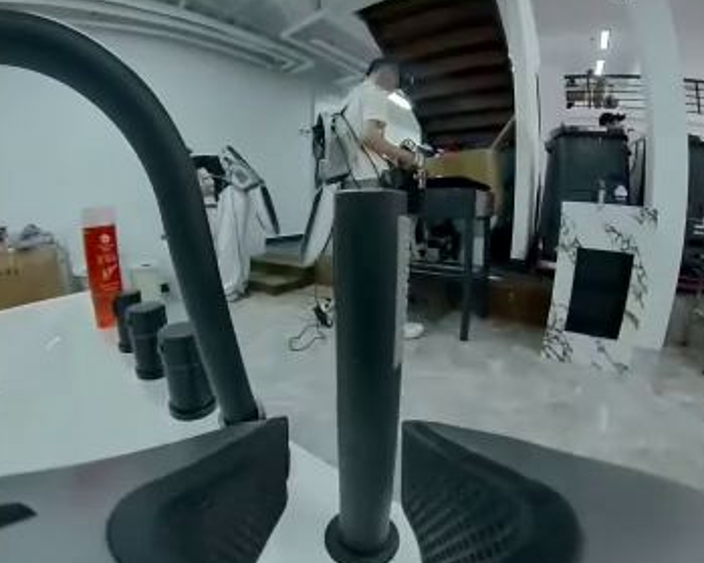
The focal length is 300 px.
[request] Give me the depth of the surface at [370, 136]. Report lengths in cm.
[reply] Roughly 154.3 centimetres
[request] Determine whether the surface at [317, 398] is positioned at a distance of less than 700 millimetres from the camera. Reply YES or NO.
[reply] NO
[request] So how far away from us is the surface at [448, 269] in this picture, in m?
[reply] Roughly 2.207 metres
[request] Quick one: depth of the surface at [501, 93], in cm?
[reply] Roughly 335.1 centimetres
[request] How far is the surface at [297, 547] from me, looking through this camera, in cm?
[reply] Roughly 18.1 centimetres
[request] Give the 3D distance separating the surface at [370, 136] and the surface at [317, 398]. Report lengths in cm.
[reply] Roughly 138.6 centimetres
